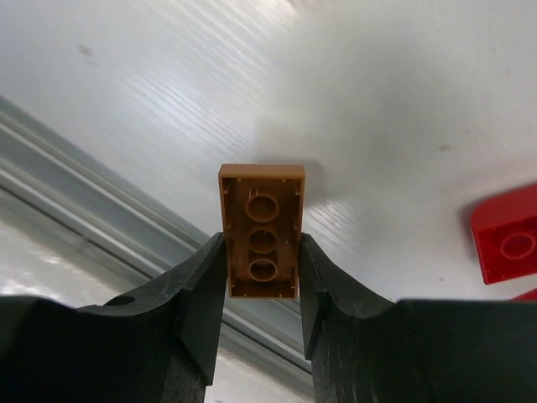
### If the image were mistakenly rotated a full 360 degrees, which side of centre would the grey strip land on, right or left?
A) left
B) right
A

### To shrink the gap between the grey strip and the orange-brown brick near (262, 196), which way in the picture should the grey strip be slid, left or right?
A) left
B) right
B

